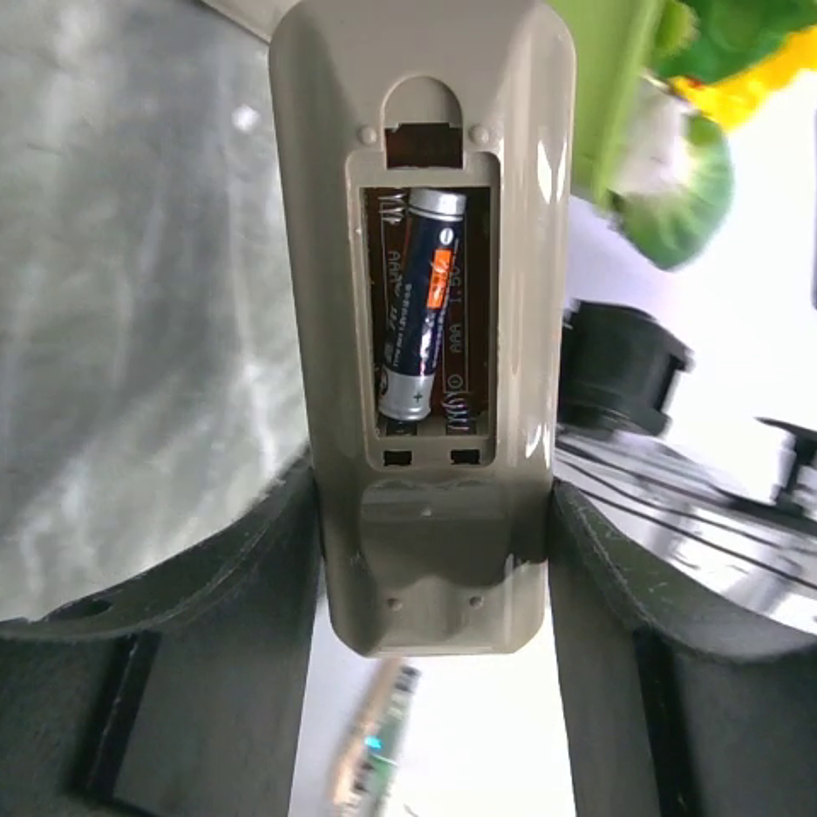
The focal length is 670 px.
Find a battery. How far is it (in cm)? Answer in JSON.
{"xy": [438, 211], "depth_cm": 10.8}
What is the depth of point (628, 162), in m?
0.319
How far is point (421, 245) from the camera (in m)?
0.110
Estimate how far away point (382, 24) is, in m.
0.097
